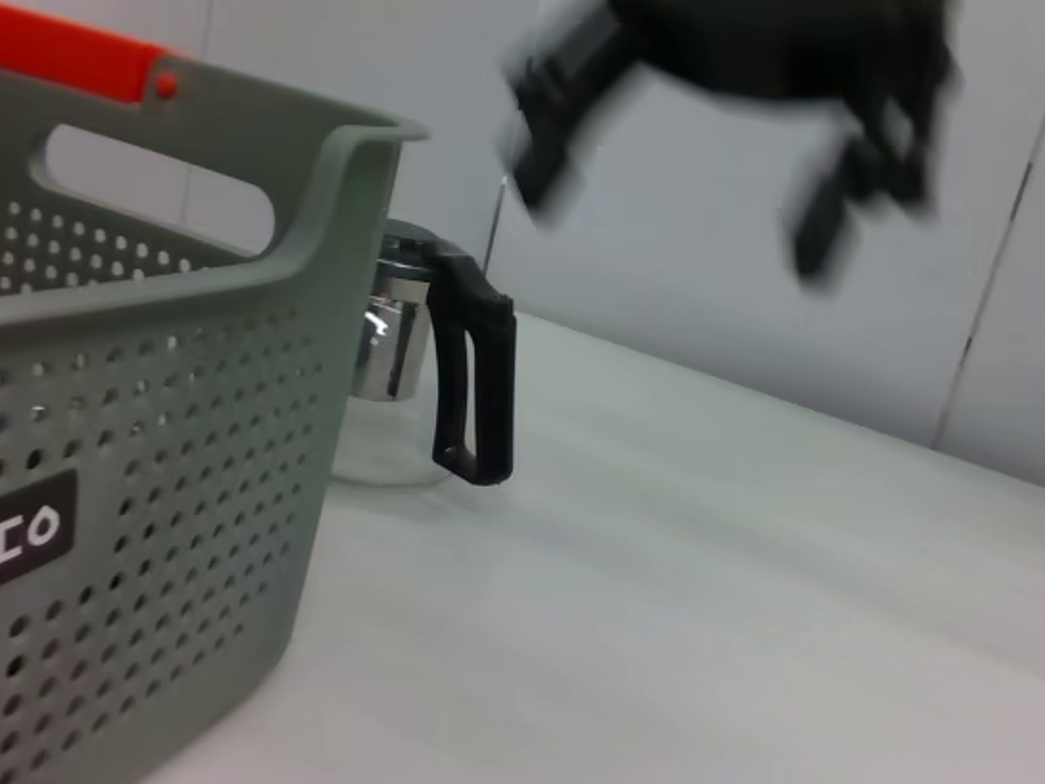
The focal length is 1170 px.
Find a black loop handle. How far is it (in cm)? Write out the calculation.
Position in the image: (465, 304)
Edge pixels: (472, 258), (472, 483)
Size in the image = 483 − 258 = 225 px
Physical size ≈ 10.8 cm
Distance = focal length × physical size / size in the image = 1170 × 10.8 / 225 = 56.2 cm
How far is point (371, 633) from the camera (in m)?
0.45
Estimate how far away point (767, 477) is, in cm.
72.4
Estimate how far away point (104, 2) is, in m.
0.56
